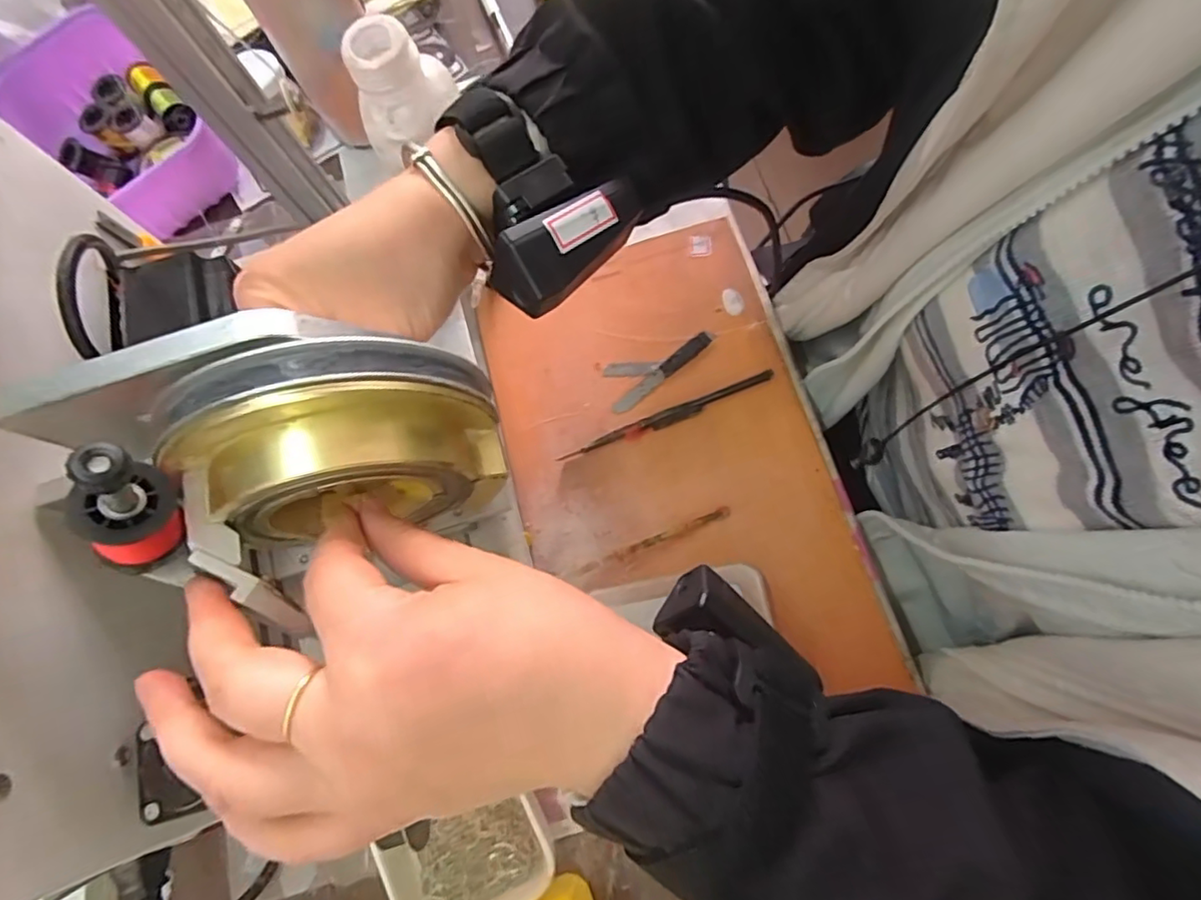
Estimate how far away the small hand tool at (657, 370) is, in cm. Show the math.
Opposite edges: (602, 375), (711, 337)
Real span across the line of sight ≈ 7.5 cm
Span in the image = sqrt((711 - 602)^2 + (375 - 337)^2) = 115 px
Focal length ≈ 600 px
Distance = focal length * real span / span in the image = 600 * 7.5 / 115 = 39.1 cm
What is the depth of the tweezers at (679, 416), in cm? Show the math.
Opposite edges: (558, 460), (772, 375)
Real span across the line of sight ≈ 14.5 cm
Span in the image = sqrt((772 - 558)^2 + (460 - 375)^2) = 230 px
Distance = focal length * real span / span in the image = 600 * 14.5 / 230 = 37.8 cm
